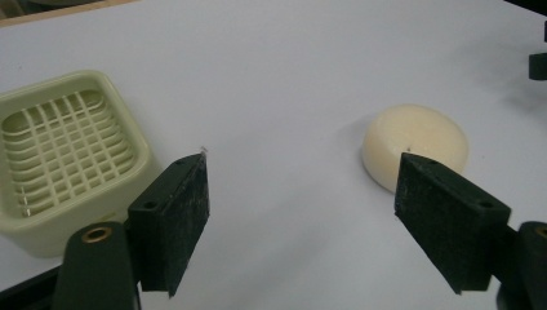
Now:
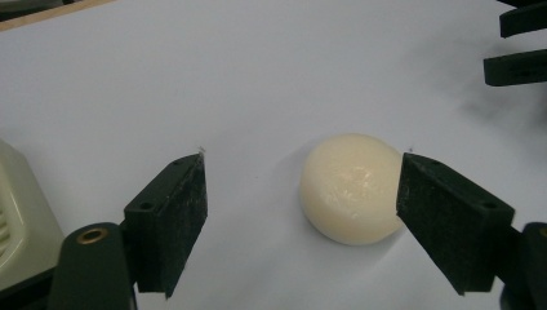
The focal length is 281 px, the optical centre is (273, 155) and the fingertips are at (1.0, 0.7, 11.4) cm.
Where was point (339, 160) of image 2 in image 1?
[402, 126]
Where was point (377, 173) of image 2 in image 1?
[436, 138]
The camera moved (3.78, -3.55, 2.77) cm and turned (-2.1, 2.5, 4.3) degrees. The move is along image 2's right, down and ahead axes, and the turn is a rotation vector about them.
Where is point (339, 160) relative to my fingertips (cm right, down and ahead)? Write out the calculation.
Match in image 1: (402, 126)
Lens distortion: small
Without the rotation = (402, 126) rotated by (2.1, -2.5, -4.3) degrees = (385, 107)
Parallax in y = 107 - 160 = -53 px
Pixels from centre = 107 - 155 = -48 px
Depth = (focal length * move down - pixels from centre * move ahead) / parallax = (281 * (-3.55) - (-48) * 2.77) / (-53) = (-997.55 - (-132.96)) / (-53) = -864.59 / (-53) = 16.3 cm
Right of the camera = (x - centre x) * depth / focal length = (339 - 273) * 16.3 / 281 = 3.8 cm
Down from the camera = (y - centre y) * depth / focal length = (160 - 155) * 16.3 / 281 = 0.3 cm
From the fingertips = (right, down, depth) - fingertips = (3.8, 0.3, 16.3) - (1.0, 0.7, 11.4) = (2.8, -0.4, 4.9) cm
Between the fingers? no
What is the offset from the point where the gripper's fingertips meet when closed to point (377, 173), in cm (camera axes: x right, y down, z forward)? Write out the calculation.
Match in image 1: (436, 138)
Lens distortion: small
Without the rotation = (436, 138) rotated by (2.1, -2.5, -4.3) degrees = (419, 117)
Parallax in y = 117 - 173 = -56 px
Pixels from centre = 117 - 155 = -38 px
Depth = (focal length * move down - pixels from centre * move ahead) / parallax = (281 * (-3.55) - (-38) * 2.77) / (-56) = (-997.55 - (-105.26)) / (-56) = -892.29 / (-56) = 15.9 cm
Right of the camera = (x - centre x) * depth / focal length = (377 - 273) * 15.9 / 281 = 5.9 cm
Down from the camera = (y - centre y) * depth / focal length = (173 - 155) * 15.9 / 281 = 1.0 cm
From the fingertips = (right, down, depth) - fingertips = (5.9, 1.0, 15.9) - (1.0, 0.7, 11.4) = (4.9, 0.3, 4.5) cm
Between the fingers? no
